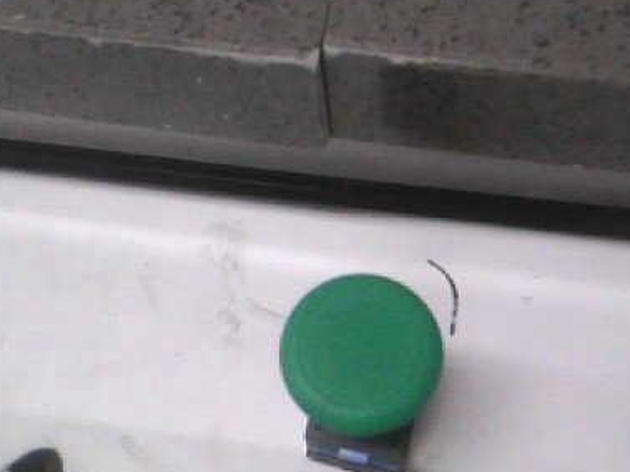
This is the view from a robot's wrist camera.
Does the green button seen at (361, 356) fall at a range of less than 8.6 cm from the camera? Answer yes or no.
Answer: No
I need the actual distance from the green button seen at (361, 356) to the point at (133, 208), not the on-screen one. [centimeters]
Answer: Approx. 13.4 cm
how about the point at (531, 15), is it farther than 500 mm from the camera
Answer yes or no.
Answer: No
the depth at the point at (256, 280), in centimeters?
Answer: Approx. 27.5 cm
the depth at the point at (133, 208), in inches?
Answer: Approx. 11.4 in
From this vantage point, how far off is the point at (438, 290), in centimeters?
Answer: Approx. 26.9 cm
